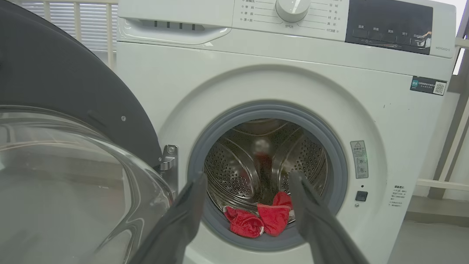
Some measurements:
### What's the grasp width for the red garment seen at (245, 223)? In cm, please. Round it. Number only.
6

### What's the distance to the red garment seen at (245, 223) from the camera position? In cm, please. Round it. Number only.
51

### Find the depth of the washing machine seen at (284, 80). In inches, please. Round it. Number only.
15

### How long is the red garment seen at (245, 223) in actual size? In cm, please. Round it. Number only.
9

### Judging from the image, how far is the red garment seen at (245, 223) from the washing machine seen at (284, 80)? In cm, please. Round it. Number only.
34

